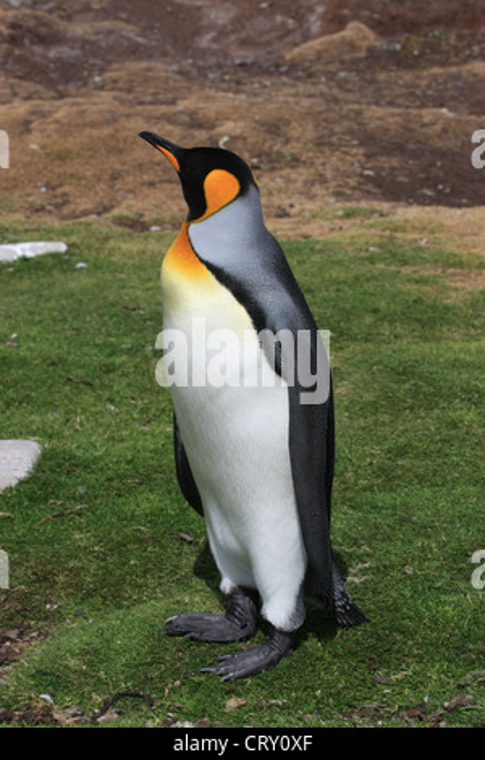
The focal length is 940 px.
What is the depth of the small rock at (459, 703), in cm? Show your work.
Opposite edges: (443, 705), (475, 698)
Actual size ≈ 9.9 cm
Apparent size = √((475 − 443)² + (705 − 698)²) = 33 px
Depth = focal length × actual size / apparent size = 940 × 9.9 / 33 = 282.0 cm
